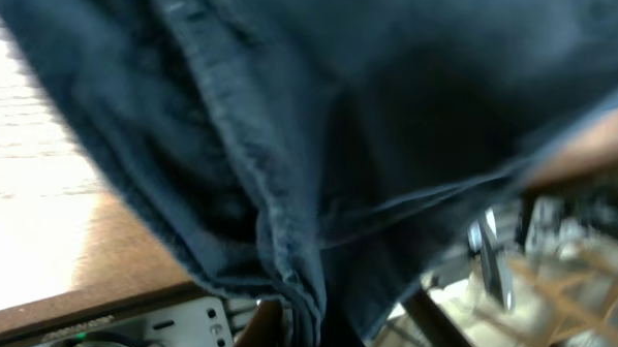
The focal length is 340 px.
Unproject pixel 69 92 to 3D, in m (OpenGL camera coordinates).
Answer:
(-0.133, 0.045, -0.183)

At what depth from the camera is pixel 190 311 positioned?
243 millimetres

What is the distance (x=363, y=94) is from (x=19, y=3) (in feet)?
0.638

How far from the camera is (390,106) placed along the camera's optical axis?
0.745 ft

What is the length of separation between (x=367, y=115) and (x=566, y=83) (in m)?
0.159

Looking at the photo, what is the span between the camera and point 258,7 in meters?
0.194

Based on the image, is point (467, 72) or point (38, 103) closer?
point (38, 103)

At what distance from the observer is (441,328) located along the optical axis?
25.0 cm

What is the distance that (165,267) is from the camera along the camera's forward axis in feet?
0.845

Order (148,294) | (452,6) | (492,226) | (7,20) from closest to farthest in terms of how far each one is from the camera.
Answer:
(7,20)
(452,6)
(148,294)
(492,226)

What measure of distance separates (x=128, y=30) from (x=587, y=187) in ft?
1.402

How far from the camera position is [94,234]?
0.230 m

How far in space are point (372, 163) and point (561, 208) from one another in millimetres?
240

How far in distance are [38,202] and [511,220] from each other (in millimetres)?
392

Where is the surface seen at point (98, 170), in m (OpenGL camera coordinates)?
(-0.133, 0.002, -0.209)

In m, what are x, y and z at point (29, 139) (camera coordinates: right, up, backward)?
(-0.166, 0.020, -0.194)

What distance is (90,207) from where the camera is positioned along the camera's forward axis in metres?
0.221

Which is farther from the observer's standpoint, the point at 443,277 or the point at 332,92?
the point at 443,277

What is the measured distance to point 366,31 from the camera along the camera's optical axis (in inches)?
8.39

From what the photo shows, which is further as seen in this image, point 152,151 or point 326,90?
point 326,90

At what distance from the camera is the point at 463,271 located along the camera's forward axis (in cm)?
34.6

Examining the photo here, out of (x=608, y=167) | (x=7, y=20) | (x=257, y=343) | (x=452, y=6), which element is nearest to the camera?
(x=257, y=343)

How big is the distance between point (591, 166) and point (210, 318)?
0.417 metres
